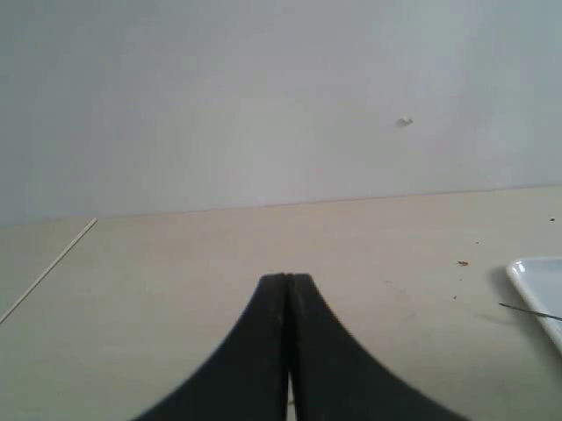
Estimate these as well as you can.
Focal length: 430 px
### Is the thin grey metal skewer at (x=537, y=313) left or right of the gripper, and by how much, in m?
0.244 m to the right

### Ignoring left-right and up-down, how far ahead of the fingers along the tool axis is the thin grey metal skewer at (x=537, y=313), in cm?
24.7 cm

